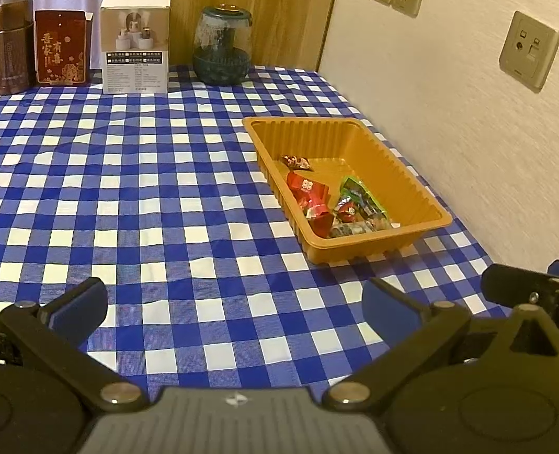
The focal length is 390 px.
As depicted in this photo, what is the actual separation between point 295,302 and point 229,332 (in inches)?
3.26

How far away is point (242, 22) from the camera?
710mm

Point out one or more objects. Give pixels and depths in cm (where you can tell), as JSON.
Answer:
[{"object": "blue-and-white checked tablecloth", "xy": [141, 190], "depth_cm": 50.9}, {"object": "white carton", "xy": [136, 44], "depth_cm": 63.8}, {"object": "dark glass jar", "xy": [221, 46]}, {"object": "brown canister", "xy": [7, 45], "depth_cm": 55.4}, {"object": "red tin", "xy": [61, 47], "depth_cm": 61.9}]

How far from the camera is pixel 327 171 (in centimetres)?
62.4

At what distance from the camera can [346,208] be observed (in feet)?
1.693

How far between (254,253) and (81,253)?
0.203 m

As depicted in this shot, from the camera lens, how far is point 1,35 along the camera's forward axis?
1.759ft

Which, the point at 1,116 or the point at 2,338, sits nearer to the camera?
the point at 2,338

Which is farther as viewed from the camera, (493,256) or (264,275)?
(493,256)

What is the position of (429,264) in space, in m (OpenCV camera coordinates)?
(0.206, 0.054, 0.507)

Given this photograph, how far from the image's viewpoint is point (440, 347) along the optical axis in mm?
80

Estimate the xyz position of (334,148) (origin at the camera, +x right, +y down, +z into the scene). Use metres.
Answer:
(0.094, -0.132, 0.648)

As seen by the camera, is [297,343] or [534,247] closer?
[297,343]

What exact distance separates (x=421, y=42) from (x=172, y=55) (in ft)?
1.798

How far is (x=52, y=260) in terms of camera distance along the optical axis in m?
0.385

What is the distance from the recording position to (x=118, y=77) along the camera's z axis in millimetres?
676

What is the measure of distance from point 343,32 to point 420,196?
527 mm

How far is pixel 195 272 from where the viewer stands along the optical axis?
42.4cm
